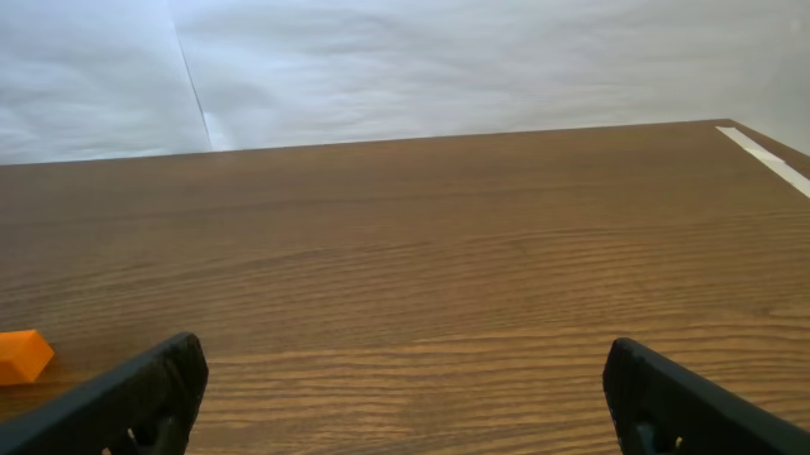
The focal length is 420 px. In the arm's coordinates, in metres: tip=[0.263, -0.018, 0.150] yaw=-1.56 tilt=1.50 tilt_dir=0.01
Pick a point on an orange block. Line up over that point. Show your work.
Orange block: at (19, 357)
Spot straight below the gripper: below the picture
Gap right in the picture: about -0.271 m
Gap up in the picture: about 0.120 m
Picture right, in the arm's axes = (cos(yaw), sin(yaw)) = (cos(-1.56), sin(-1.56)) = (0.011, -1.000)
Picture up, in the arm's axes = (-sin(yaw), cos(yaw)) = (1.000, 0.011)
Move = gap right * picture right + gap up * picture up = -0.271 * (0.011, -1.000) + 0.120 * (1.000, 0.011) = (0.117, 0.272) m
Goal = tip + move = (0.263, -0.018) + (0.117, 0.272) = (0.380, 0.254) m
Length of the move = sqrt(0.117^2 + 0.272^2) = 0.296 m
Lined up to begin with (within 0.02 m)? 0.296 >= 0.02, so no
